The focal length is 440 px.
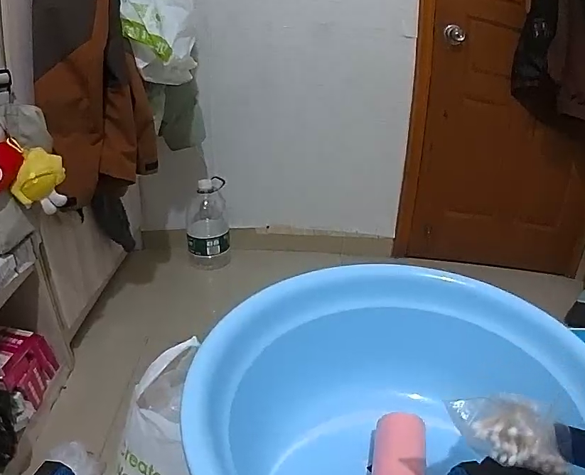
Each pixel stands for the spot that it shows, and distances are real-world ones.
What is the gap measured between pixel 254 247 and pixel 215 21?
0.883 metres

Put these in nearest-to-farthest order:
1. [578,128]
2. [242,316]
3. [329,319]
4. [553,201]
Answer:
[242,316] → [329,319] → [578,128] → [553,201]

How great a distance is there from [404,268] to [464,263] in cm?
154.8

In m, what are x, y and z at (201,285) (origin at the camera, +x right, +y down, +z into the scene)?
(-0.316, 0.162, 1.495)

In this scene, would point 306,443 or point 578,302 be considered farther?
point 578,302

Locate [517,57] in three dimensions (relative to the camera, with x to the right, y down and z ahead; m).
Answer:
(0.802, -0.693, 1.345)

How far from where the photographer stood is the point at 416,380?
0.309m

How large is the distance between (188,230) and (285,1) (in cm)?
88.9

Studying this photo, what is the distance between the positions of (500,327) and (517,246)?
1.618 metres

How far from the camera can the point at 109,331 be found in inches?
49.15

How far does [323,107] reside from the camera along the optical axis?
4.950 ft

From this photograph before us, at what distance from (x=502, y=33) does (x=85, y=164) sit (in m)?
1.413

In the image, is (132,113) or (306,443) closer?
(306,443)

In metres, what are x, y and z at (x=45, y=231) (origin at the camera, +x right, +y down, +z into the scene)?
(-0.578, -0.040, 0.924)

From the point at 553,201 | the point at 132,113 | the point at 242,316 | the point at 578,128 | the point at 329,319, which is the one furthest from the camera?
the point at 553,201

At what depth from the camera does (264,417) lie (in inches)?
9.86

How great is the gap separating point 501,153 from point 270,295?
1.540 meters

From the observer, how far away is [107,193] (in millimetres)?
1019

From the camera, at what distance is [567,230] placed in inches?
64.67

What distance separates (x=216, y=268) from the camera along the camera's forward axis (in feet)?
5.229

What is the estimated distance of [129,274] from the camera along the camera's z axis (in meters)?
1.547

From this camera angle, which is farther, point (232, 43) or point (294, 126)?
point (294, 126)

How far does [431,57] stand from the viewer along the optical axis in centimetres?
139.6
